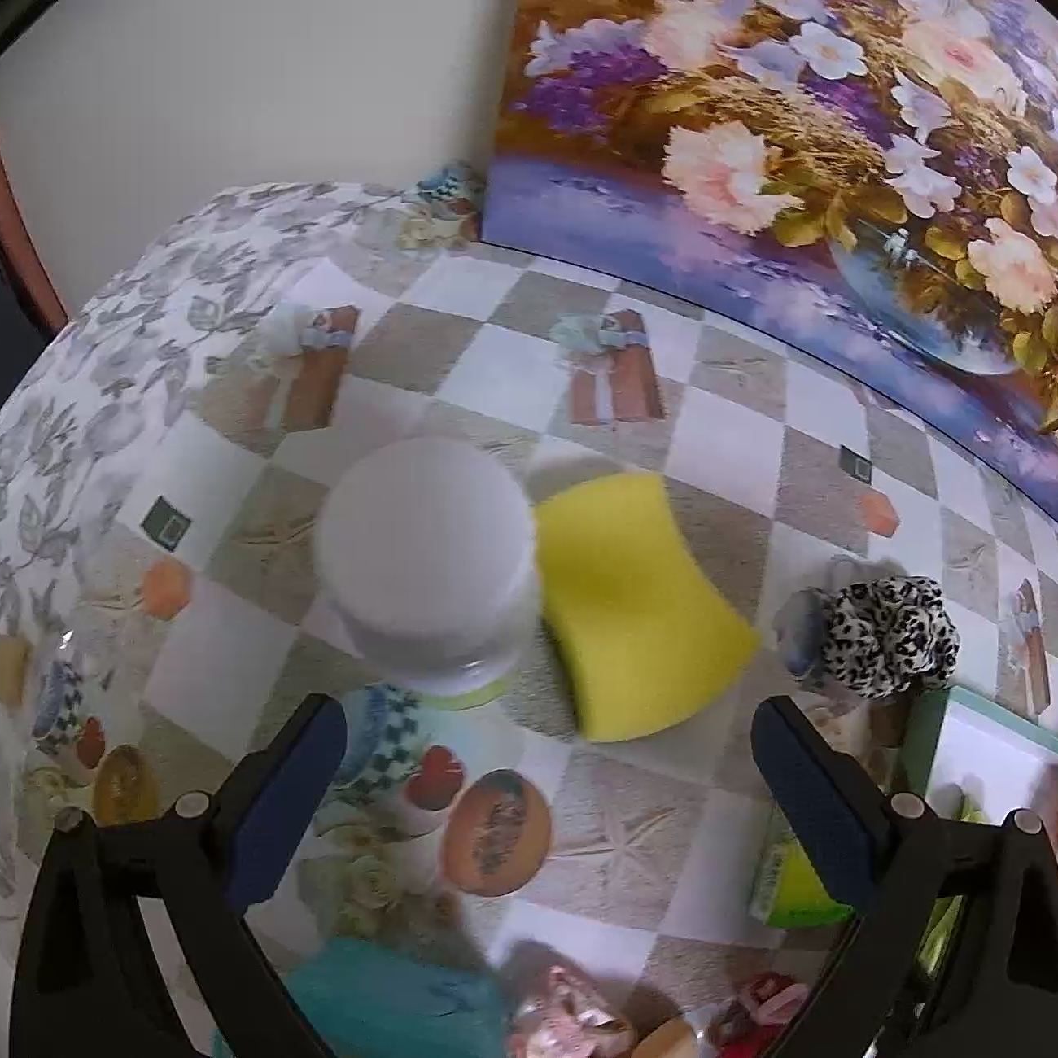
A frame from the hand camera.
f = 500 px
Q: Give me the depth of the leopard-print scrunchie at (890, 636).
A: Approximately 18.0 cm.
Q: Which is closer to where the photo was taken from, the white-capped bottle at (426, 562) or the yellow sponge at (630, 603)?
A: That would be the white-capped bottle.
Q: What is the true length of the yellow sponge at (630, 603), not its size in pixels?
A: It measures roughly 10.0 cm.
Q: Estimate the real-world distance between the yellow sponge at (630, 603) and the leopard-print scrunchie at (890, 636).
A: About 12.3 cm apart.
